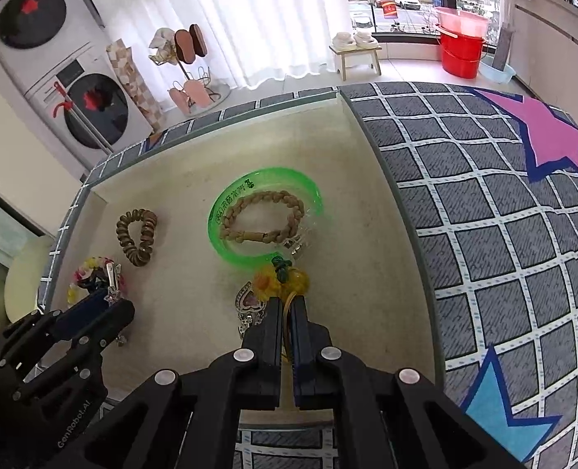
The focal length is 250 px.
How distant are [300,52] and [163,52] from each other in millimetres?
858

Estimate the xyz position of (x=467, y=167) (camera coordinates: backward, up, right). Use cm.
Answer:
(-15.1, 5.1, 13.4)

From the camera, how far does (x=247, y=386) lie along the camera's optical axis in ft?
0.212

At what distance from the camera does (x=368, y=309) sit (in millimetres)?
123

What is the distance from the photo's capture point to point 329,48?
1264 millimetres

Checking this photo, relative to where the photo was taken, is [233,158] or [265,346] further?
[233,158]

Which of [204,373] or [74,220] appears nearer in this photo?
[204,373]

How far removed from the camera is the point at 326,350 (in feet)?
0.251

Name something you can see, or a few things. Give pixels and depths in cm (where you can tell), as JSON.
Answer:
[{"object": "yellow sunflower charm cord", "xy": [280, 282]}, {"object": "green bangle", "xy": [224, 245]}, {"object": "grey grid-patterned mat", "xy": [496, 216], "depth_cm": 12.7}, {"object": "braided tan bracelet", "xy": [263, 222]}]

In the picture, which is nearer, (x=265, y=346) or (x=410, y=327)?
(x=265, y=346)

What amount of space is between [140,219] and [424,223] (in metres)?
0.217

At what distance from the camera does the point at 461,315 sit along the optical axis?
0.108 meters

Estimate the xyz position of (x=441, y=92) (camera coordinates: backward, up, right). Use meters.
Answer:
(-0.202, 0.151, 0.162)

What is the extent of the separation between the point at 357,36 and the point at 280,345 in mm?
1582

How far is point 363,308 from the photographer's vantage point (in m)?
0.124

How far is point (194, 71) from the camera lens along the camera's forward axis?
4.545 ft

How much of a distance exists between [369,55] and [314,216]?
155.3 centimetres

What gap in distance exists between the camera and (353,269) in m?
0.136
